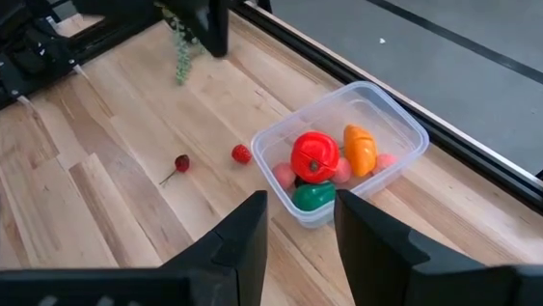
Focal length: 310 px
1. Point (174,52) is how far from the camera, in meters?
Around 0.60 meters.
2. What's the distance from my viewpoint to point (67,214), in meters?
Depth: 0.43 meters.
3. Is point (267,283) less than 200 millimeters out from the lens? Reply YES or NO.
NO
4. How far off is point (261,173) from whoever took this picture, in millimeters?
It's about 433 millimeters away.
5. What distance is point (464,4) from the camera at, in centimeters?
I'd estimate 201 centimeters.
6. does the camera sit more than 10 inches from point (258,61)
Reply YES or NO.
YES
